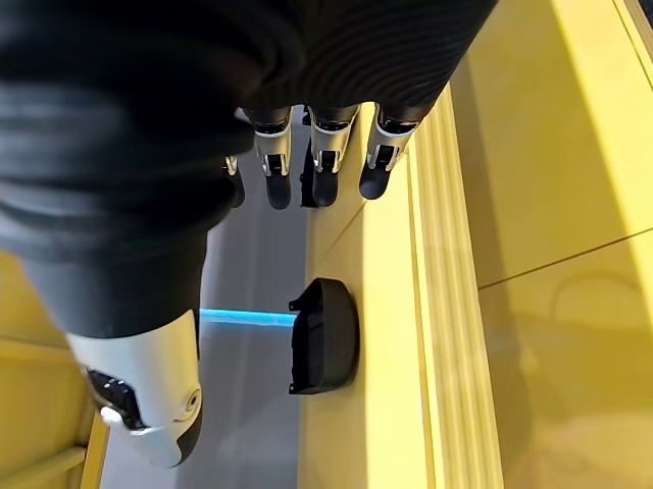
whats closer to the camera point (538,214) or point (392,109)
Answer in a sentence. I'd say point (392,109).
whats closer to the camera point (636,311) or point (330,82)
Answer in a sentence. I'd say point (330,82).
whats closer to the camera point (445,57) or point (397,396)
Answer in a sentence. I'd say point (445,57).
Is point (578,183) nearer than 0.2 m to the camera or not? No
